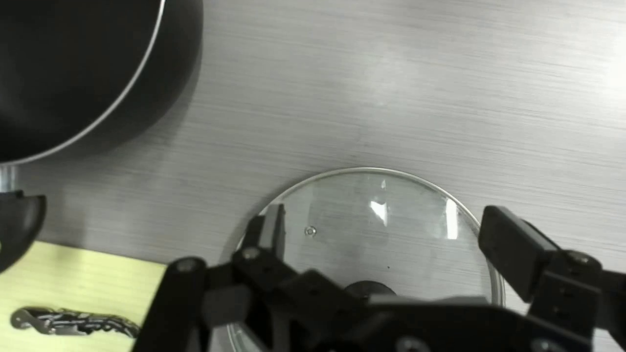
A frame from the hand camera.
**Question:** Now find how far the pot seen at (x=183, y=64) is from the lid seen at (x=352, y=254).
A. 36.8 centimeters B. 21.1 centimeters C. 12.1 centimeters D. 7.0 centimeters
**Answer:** B

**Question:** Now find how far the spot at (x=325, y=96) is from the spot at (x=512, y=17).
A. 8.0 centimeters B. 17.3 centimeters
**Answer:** B

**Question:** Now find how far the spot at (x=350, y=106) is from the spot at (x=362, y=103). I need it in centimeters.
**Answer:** 1.0 centimeters.

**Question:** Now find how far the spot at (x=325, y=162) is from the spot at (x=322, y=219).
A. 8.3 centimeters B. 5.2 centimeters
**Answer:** B

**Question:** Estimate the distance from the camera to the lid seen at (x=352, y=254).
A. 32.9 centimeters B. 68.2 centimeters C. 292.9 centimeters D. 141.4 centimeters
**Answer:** A

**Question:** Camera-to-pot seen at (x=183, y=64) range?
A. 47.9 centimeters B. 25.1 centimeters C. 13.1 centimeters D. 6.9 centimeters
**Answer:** B

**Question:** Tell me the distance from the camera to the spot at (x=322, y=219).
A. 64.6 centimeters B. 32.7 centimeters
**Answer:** B

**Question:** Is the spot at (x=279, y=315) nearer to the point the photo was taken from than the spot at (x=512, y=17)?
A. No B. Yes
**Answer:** B

